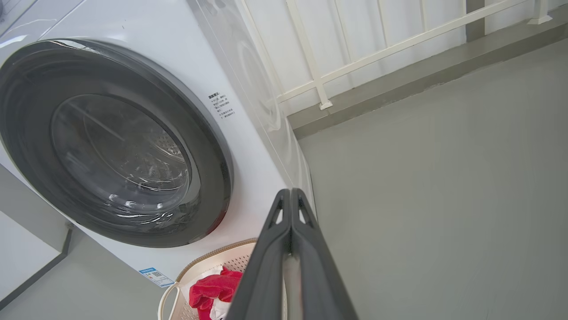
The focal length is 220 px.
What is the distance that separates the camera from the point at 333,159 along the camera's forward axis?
40.69 inches

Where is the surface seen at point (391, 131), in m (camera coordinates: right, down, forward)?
(0.516, -0.222, 1.012)

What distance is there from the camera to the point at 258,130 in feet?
1.512

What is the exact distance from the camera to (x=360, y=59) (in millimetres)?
1213

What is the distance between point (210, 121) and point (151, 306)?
0.785 m

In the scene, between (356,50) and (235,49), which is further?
(356,50)

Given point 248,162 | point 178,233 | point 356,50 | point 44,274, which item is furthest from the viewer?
point 44,274

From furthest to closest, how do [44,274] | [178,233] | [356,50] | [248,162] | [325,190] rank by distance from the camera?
[44,274] → [356,50] → [325,190] → [178,233] → [248,162]

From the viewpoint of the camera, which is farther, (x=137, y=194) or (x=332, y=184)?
(x=332, y=184)

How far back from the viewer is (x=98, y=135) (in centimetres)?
50.1

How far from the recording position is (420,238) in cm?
56.6

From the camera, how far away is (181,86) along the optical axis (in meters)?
0.386

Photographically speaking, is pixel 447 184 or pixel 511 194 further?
pixel 447 184

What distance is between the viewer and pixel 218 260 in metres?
0.655

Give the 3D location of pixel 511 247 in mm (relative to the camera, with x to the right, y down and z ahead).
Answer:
(513, 152, 455)

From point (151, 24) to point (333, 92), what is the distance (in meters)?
1.273

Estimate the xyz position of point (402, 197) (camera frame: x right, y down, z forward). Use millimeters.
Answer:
(390, 60, 692)

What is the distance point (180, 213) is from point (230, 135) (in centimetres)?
25.3

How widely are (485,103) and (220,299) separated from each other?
4.011ft

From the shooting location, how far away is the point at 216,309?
0.515 metres

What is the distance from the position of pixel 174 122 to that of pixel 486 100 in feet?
3.908

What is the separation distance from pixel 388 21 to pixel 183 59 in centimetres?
129.3

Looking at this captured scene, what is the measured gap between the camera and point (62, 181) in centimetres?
52.1
